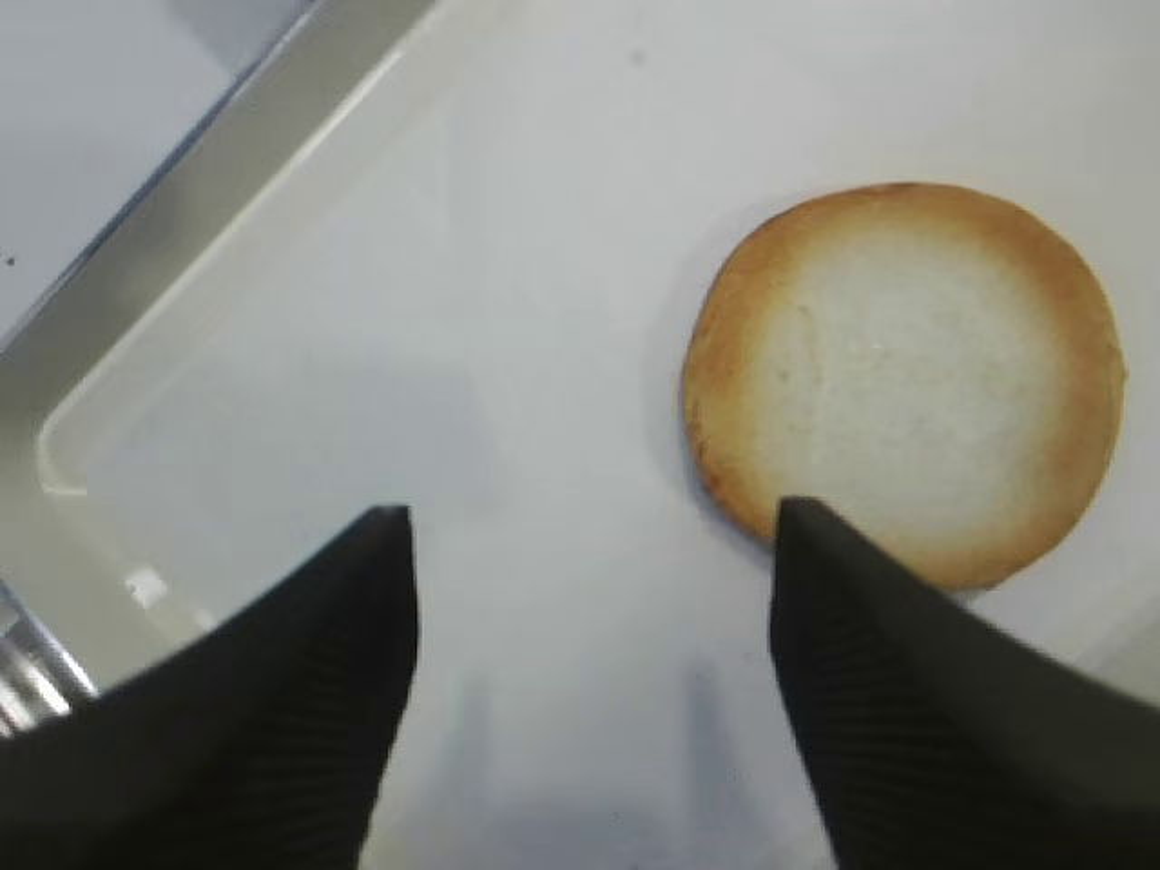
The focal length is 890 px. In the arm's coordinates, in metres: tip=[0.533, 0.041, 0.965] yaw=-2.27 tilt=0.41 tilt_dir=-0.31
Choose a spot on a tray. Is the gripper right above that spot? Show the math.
Tray: at (432, 316)
Spot straight below the gripper: (650, 502)
Offset right in the picture: about -0.058 m
Offset up in the picture: about 0.049 m
Picture right, in the arm's axes = (cos(yaw), sin(yaw)) = (cos(-2.27), sin(-2.27)) = (-0.644, -0.765)
Picture up, in the arm's axes = (-sin(yaw), cos(yaw)) = (0.765, -0.644)
Move = offset right * picture right + offset up * picture up = -0.058 * (-0.644, -0.765) + 0.049 * (0.765, -0.644) = (0.075, 0.013) m
New position = tip + move = (0.533, 0.041) + (0.075, 0.013) = (0.608, 0.054) m
Length of the move = sqrt(0.075^2 + 0.013^2) = 0.076 m
Lined up (within 0.02 m)? 0.076 >= 0.02, so no
